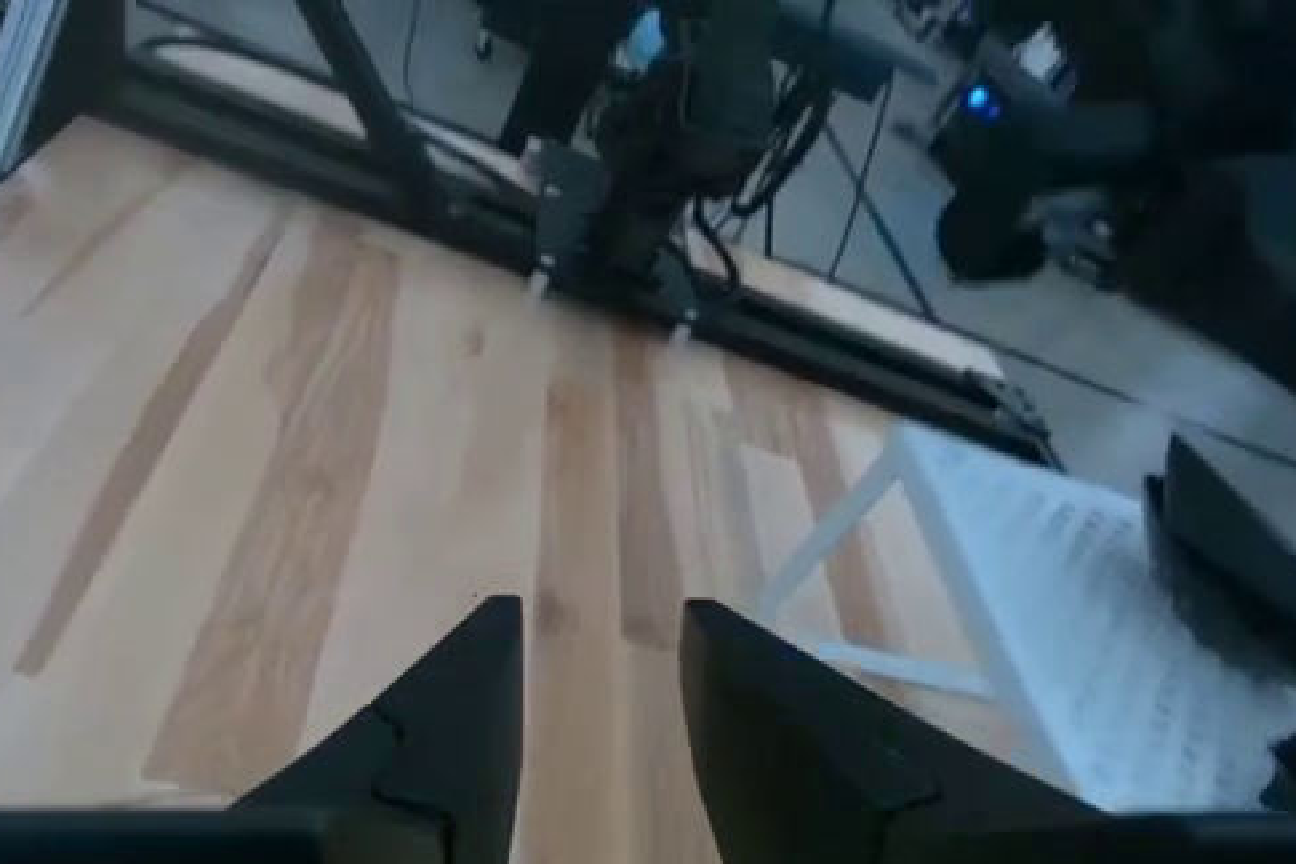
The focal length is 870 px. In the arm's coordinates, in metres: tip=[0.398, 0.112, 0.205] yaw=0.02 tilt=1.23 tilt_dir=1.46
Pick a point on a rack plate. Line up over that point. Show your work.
Rack plate: at (1268, 545)
Spot straight below the gripper: below the image
Error right in the image ~ 0.305 m
Error up in the image ~ 0.162 m
Image right, in the arm's axes = (cos(yaw), sin(yaw)) = (cos(0.02), sin(0.02)) = (1.000, 0.020)
Image up, in the arm's axes = (-sin(yaw), cos(yaw)) = (-0.020, 1.000)
Move = error right * image right + error up * image up = 0.305 * (1.000, 0.020) + 0.162 * (-0.020, 1.000) = (0.302, 0.168) m
Goal = tip + move = (0.398, 0.112) + (0.302, 0.168) = (0.700, 0.280) m
Length of the move = sqrt(0.302**2 + 0.168**2) = 0.346 m
Already lined up (within 0.02 m)? 0.346 >= 0.02, so no
